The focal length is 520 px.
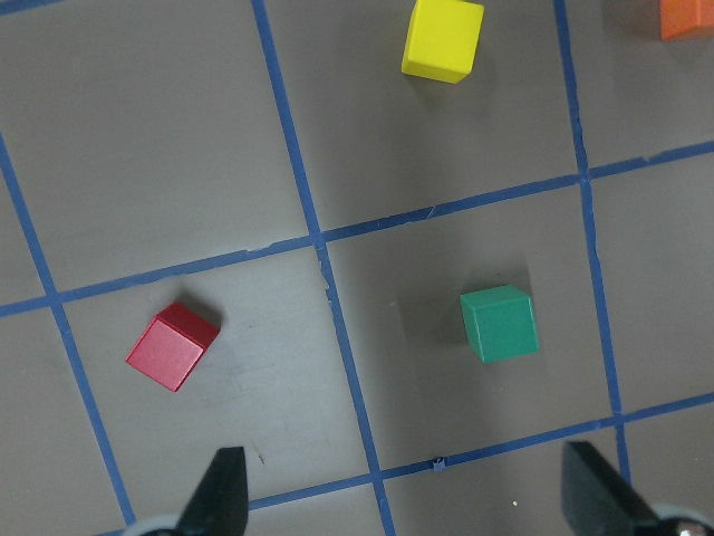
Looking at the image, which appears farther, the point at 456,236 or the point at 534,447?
the point at 534,447

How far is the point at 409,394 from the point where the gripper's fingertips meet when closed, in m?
0.34

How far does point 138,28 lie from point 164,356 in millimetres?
268

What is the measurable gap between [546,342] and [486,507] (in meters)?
0.18

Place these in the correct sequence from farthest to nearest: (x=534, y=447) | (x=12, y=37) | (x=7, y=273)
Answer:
(x=534, y=447), (x=7, y=273), (x=12, y=37)

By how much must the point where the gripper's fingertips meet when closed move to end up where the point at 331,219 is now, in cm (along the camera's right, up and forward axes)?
(-3.7, 10.2, 29.5)

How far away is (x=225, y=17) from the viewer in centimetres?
42.2

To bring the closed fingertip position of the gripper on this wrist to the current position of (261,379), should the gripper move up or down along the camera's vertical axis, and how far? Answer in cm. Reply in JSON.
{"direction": "down", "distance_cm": 4.4}

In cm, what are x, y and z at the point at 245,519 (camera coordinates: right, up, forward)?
(-3.2, -7.1, 14.7)

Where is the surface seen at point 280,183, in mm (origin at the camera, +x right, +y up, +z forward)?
(-69, 75, 448)

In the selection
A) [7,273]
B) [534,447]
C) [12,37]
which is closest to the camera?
[12,37]

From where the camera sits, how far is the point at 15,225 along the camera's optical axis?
0.45m

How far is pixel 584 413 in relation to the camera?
49.9 cm

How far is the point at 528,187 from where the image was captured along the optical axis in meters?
0.46

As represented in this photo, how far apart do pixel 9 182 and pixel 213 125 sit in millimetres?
181

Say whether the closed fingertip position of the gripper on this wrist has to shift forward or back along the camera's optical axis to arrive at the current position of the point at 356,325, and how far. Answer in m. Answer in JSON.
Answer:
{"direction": "forward", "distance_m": 0.314}

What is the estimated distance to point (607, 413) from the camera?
19.71 inches

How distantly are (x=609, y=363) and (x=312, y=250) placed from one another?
30.0cm

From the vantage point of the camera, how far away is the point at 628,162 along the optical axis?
1.498 feet

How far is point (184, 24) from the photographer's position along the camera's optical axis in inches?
16.60

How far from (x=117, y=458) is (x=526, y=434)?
0.39 m

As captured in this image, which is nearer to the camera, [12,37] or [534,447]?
[12,37]

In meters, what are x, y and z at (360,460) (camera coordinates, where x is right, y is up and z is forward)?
(0.001, -0.184, 0.499)

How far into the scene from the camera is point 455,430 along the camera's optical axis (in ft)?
1.63

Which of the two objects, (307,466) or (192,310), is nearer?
(192,310)

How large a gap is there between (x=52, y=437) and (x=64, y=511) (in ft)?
0.26

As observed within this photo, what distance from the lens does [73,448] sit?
1.590ft
